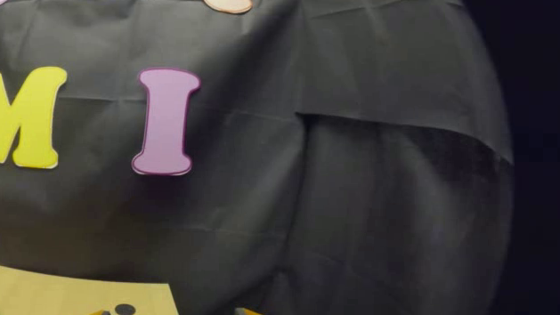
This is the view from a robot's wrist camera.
Measured from the camera, is point (x=156, y=66) farther than point (x=323, y=223)? (yes/no)

no

Length of the straight line joining point (x=148, y=74) and point (x=114, y=181) (inches)?

approx. 13.5 inches

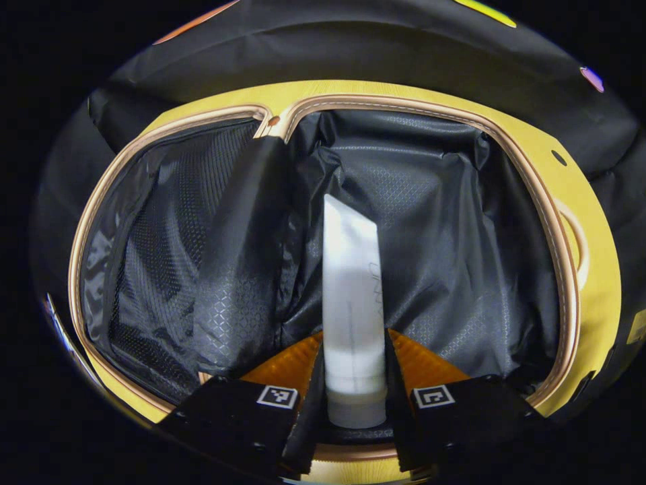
Measured from the camera, is point (x=430, y=192) farther than point (x=507, y=295)? (yes/no)

yes

Length of the straight line joining point (x=279, y=366) and point (x=409, y=104) (inches)?

approx. 10.6 inches

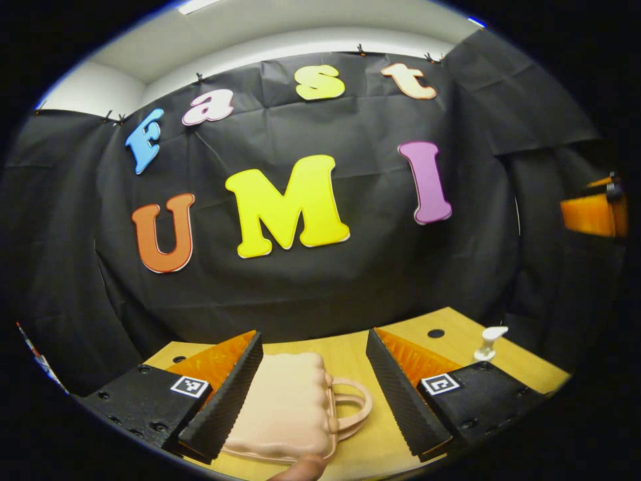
Length of the straight line joining point (x=140, y=230) and point (x=316, y=344) (inches)?

approx. 30.5 inches

